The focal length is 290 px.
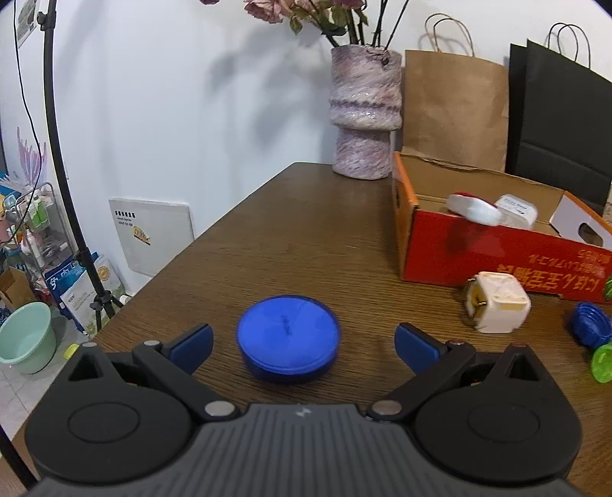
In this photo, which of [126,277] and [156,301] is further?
[126,277]

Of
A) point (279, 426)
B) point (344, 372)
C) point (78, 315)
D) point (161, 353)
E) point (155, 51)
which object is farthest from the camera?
point (78, 315)

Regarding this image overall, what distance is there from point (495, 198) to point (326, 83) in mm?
398

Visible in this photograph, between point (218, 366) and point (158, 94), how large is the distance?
775 millimetres

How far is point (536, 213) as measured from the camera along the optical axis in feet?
0.977

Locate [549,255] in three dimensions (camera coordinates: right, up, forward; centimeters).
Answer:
(21.9, 0.0, 18.7)

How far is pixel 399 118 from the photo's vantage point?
440 mm

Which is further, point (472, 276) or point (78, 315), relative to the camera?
point (78, 315)

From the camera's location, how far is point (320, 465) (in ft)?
0.139

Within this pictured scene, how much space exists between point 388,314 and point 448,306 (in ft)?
0.179

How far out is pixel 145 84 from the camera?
0.619m

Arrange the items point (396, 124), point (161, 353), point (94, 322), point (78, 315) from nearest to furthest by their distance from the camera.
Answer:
point (161, 353) < point (396, 124) < point (78, 315) < point (94, 322)

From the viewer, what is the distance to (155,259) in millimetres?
954

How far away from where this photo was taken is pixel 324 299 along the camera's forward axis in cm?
22.6

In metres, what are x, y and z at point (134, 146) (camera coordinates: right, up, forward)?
(-0.541, 0.342, 0.741)

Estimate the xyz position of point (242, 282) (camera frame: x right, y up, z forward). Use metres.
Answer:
(-0.054, -0.024, 0.245)

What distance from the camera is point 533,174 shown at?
0.372 m

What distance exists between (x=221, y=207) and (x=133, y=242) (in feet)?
1.573

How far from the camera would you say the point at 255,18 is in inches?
18.48

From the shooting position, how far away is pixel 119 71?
611mm

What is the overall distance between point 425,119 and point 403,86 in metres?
0.085

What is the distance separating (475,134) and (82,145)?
4.111 feet

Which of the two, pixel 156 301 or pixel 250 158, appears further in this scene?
pixel 250 158
